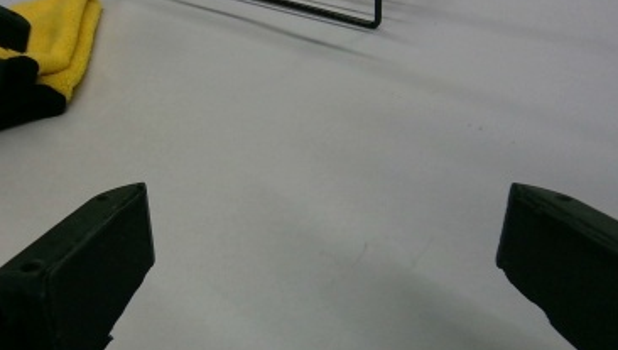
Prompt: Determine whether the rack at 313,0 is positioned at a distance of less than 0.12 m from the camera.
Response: No

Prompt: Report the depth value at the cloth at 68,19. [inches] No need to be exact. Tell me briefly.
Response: The cloth at 68,19 is at a depth of 10 in.

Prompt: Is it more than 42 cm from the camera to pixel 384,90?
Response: No

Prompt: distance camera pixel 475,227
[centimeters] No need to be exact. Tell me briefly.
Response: Looking through the camera, pixel 475,227 is about 15 cm away.

